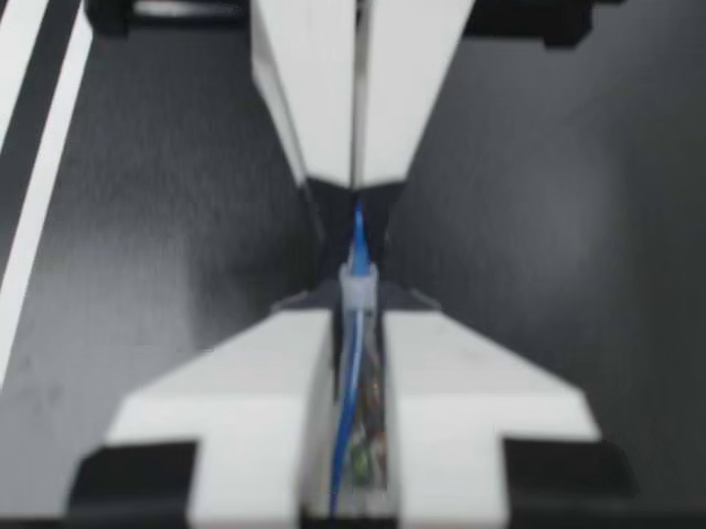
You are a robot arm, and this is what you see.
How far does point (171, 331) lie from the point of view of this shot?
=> It's about 29.8 centimetres away.
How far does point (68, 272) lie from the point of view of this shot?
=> It's about 30.3 centimetres away.
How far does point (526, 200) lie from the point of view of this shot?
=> It's about 34.4 centimetres away.
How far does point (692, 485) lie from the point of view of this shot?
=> It's about 30.0 centimetres away.
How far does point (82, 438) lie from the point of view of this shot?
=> It's about 27.8 centimetres away.
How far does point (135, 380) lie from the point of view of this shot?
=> It's about 28.9 centimetres away.
